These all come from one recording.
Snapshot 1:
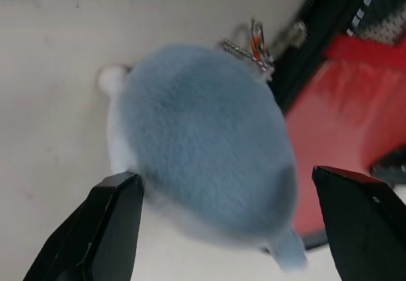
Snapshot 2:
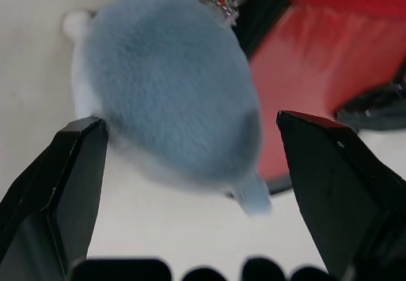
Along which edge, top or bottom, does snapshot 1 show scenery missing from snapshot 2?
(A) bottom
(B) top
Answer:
(B) top
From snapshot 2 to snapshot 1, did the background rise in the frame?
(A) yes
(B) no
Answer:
(B) no
